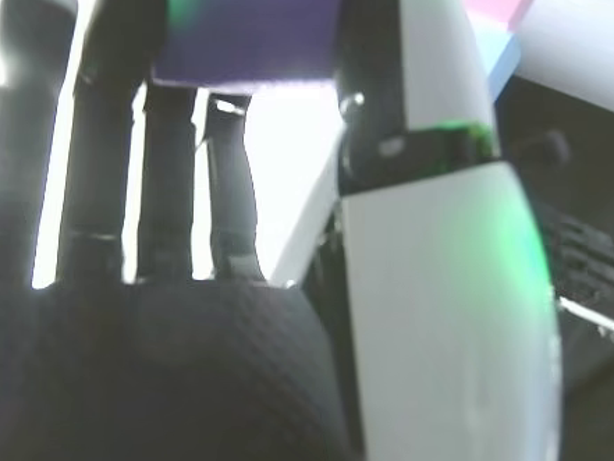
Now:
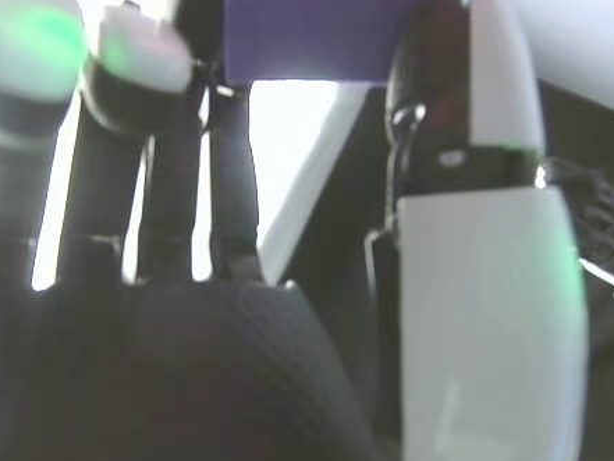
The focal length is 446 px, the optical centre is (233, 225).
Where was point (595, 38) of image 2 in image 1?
[602, 53]
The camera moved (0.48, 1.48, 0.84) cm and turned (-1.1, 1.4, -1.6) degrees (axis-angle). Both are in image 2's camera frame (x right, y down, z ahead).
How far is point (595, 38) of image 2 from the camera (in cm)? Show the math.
Same point in image 1: (602, 53)
Lens distortion: too large to triangulate
Depth by eye ≈ 39.6 cm
